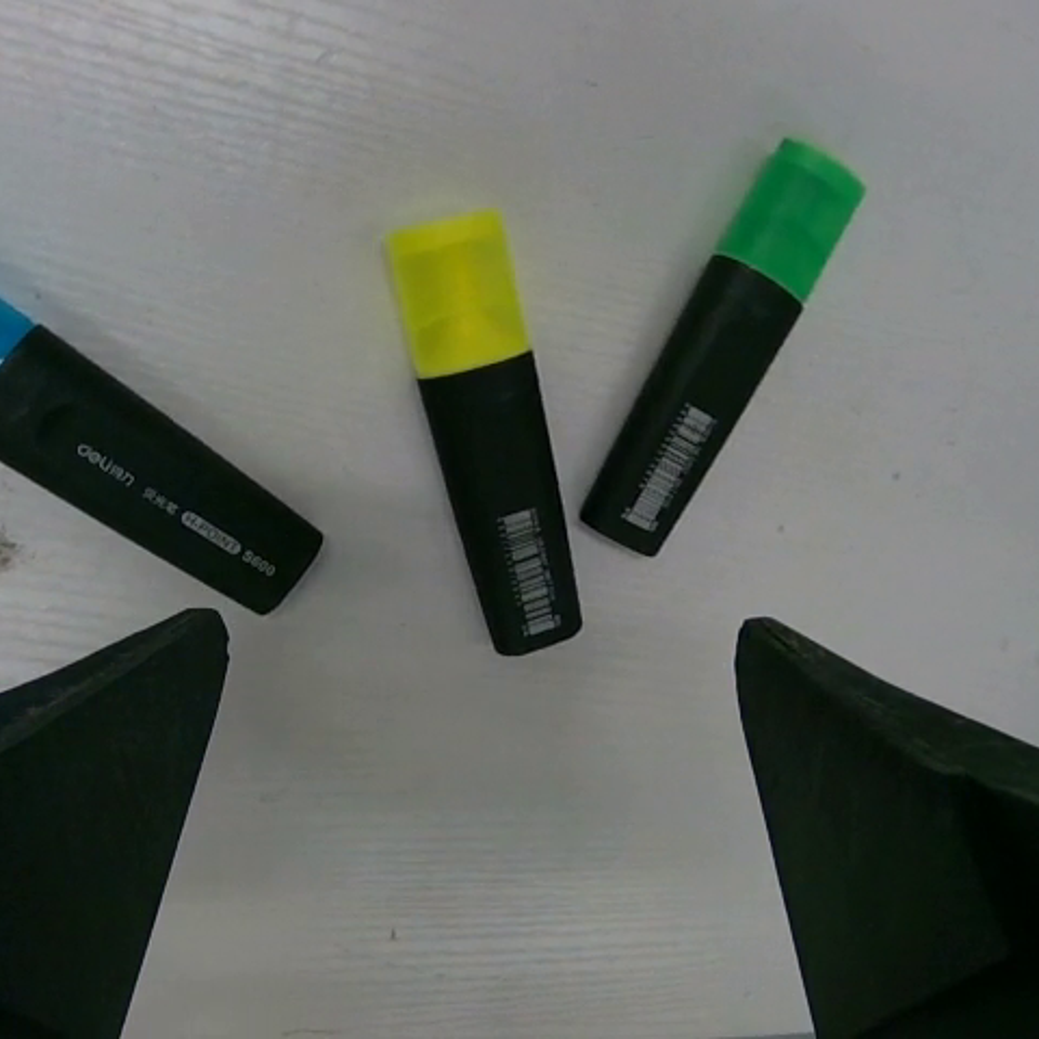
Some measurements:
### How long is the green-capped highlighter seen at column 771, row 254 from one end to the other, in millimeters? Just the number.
104

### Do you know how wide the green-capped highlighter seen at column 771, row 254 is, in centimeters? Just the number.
2.6

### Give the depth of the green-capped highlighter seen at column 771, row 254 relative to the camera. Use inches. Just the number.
7.9

